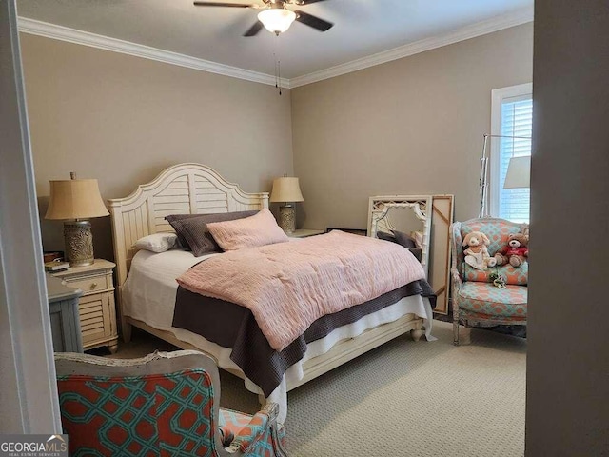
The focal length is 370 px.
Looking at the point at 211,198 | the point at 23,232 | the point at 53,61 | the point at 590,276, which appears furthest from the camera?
the point at 211,198

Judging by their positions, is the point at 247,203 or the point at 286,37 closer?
the point at 286,37

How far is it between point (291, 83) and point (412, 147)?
6.32ft

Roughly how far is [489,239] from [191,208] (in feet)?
9.26

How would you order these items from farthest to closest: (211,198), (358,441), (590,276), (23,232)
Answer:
(211,198) > (358,441) > (590,276) > (23,232)

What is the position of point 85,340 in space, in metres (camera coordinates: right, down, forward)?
(-1.67, 0.85, 2.84)

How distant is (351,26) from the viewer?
3268 millimetres

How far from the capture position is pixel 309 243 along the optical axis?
2.96 meters

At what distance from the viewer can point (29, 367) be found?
571 mm

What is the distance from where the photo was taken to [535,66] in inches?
28.0

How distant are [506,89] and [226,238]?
274cm

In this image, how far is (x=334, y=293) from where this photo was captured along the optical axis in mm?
2291

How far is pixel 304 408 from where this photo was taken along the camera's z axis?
7.21 ft

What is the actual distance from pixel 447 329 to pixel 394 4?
2732mm

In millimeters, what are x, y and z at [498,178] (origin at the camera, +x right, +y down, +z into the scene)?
(1766, -456, 3408)

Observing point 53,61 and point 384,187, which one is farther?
point 384,187

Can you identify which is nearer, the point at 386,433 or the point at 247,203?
the point at 386,433

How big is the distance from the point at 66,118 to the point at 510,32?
3.85 metres

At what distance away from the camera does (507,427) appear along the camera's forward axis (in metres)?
1.95

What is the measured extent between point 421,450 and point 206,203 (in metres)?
2.98

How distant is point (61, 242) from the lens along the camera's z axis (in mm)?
3199

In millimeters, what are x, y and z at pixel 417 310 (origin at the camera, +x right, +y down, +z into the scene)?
(904, 660, 2996)

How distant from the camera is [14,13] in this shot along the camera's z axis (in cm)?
56
